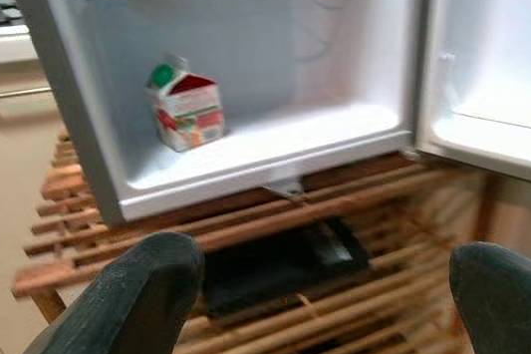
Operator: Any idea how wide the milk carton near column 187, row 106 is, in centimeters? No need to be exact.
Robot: 8 cm
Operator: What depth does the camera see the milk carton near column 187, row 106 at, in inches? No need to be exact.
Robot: 19 in
